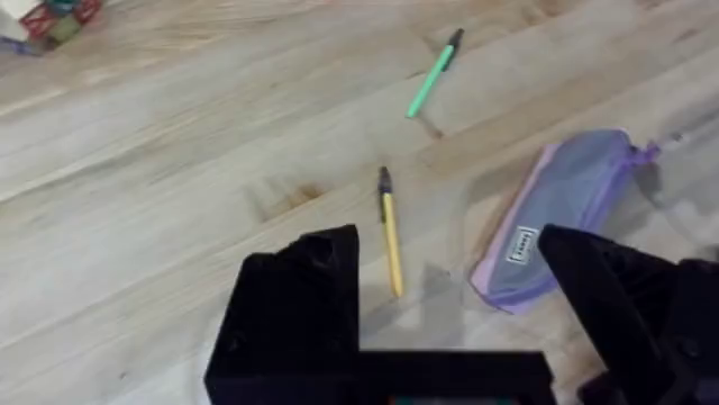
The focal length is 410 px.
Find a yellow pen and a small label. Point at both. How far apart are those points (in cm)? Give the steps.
Yellow pen: at (385, 179), depth: about 46.4 cm
Small label: at (525, 235), depth: about 41.6 cm
Gap across the image: about 15.1 cm
Depth gap = 46.4 - 41.6 = 4.8 cm
Straight-line distance = sqrt(gap across the image^2 + depth gap^2) = sqrt(15.1^2 + 4.8^2) = 15.8 cm
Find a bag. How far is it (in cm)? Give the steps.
Pixel: (573, 189)
Opposite edges: (486, 300), (617, 130)
Size in pixels = sqrt((617 - 486)^2 + (300 - 130)^2) = 215 px
Actual size: about 22.4 cm
Distance = focal length * actual size / size in pixels = 410 * 22.4 / 215 = 42.7 cm
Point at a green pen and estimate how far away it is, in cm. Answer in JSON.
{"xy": [451, 50], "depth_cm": 51.6}
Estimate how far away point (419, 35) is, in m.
0.527
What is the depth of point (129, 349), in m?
0.396
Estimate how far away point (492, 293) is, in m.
0.416
